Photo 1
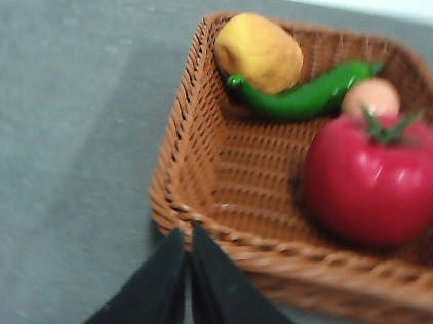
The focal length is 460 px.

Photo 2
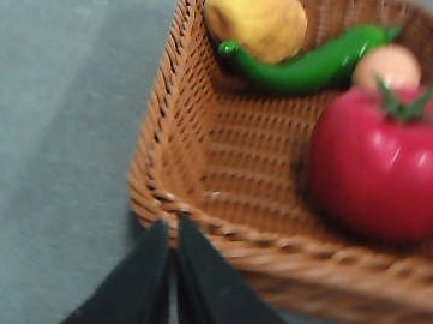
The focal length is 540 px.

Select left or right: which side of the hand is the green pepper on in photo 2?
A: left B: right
B
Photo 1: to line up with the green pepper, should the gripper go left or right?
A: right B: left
A
